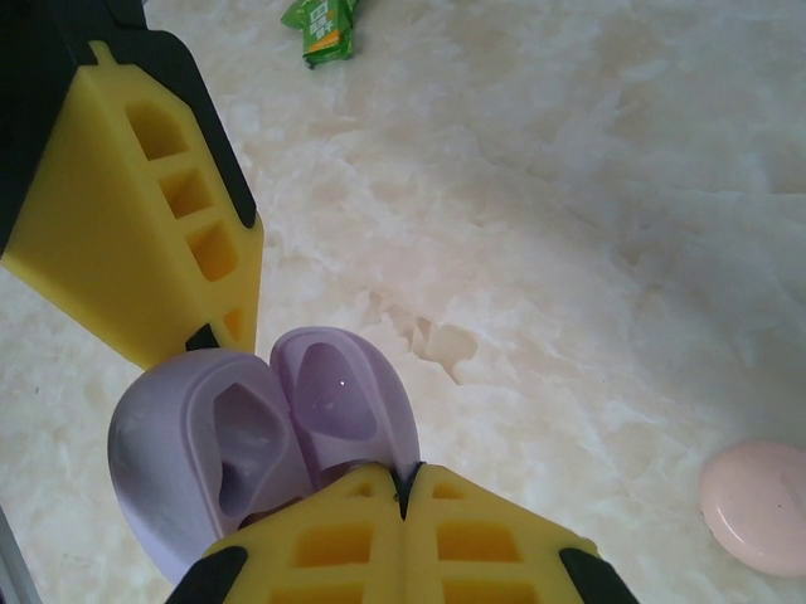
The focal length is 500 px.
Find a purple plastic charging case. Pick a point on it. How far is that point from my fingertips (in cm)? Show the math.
Where the fingertips would meet: at (406, 494), depth ~ 9.3 cm
Purple plastic charging case: at (222, 437), depth ~ 8.5 cm
Forward = object depth - fingertip depth = 8.5 - 9.3 = -0.8 cm
Right of the fingertips ~ -3.2 cm
Down from the fingertips ~ -1.3 cm
Straight-line distance = sqrt(forward**2 + right**2 + down**2) = sqrt((-0.8)**2 + (-3.2)**2 + (-1.3)**2) = 3.5 cm
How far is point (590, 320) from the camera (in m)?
0.254
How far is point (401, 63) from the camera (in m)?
0.365
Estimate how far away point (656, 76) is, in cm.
29.1
